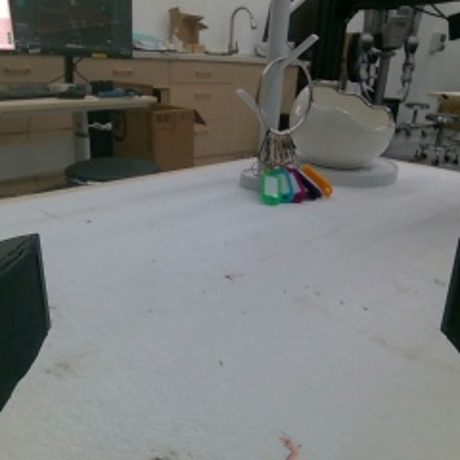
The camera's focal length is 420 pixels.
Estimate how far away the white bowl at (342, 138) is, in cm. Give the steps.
Real size ≈ 12.7 cm
Edge pixels: (291, 110), (382, 150)
Size in the image = √((382 − 291)² + (150 − 110)²) = 99 px
Distance from the camera = focal length × real size / size in the image = 420 × 12.7 / 99 = 53.9 cm
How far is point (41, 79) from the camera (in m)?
2.343
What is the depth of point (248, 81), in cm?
319.6
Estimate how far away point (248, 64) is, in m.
3.145
